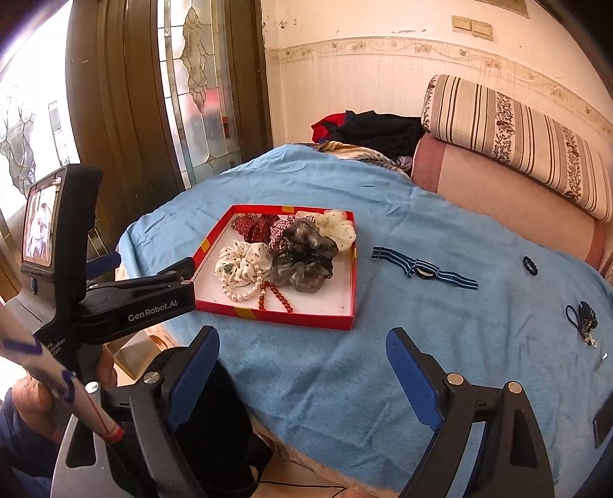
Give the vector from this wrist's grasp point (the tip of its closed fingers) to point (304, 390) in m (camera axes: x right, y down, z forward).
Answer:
(0.001, 0.106, 0.111)

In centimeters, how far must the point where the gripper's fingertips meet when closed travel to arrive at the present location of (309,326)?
17.8

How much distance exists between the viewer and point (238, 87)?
91.7 cm

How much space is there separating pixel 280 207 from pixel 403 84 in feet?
2.687

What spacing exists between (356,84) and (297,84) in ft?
1.192

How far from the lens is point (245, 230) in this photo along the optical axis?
409mm

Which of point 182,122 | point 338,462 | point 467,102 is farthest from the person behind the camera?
point 182,122

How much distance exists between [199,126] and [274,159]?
47.9 centimetres

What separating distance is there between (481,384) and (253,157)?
1368 millimetres

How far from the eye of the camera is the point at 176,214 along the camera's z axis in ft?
1.799

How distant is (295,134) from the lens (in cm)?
123.9

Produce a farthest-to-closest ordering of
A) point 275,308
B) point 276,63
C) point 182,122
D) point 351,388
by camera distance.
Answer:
point 276,63 > point 182,122 > point 275,308 > point 351,388

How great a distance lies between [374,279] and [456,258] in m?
0.196

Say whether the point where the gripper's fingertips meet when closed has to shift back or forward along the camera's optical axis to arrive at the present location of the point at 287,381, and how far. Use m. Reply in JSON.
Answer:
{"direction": "forward", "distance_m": 0.119}

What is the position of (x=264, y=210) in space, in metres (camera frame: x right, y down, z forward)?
(-0.083, -0.118, 0.495)

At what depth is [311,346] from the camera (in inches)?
11.03

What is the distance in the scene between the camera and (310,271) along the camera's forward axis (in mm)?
335

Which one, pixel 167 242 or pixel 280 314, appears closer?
pixel 280 314

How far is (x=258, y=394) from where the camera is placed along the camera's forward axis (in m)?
0.242

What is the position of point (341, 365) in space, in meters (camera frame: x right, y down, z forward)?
(0.046, 0.119, 0.257)

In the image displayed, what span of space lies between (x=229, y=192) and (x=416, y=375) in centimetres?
65.0

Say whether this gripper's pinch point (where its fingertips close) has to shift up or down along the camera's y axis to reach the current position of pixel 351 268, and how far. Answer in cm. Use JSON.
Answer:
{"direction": "up", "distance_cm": 3.1}

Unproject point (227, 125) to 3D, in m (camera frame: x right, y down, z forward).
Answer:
(-0.381, -0.706, 1.003)

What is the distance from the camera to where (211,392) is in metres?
0.238

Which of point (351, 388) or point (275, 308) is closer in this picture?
point (351, 388)

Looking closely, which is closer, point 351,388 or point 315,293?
point 351,388

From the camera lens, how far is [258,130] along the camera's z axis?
115.5 centimetres
